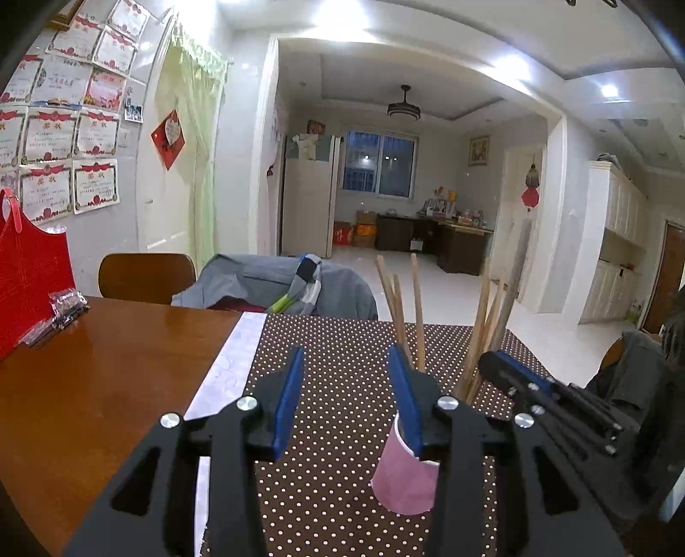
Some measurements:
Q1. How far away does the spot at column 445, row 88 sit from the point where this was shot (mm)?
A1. 2478 millimeters

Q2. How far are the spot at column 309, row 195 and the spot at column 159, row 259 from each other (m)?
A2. 2.991 meters

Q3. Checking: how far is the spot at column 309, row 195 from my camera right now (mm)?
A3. 3436 millimeters

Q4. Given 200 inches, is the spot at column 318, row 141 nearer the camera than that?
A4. Yes

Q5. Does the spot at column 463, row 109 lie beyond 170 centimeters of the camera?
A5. Yes

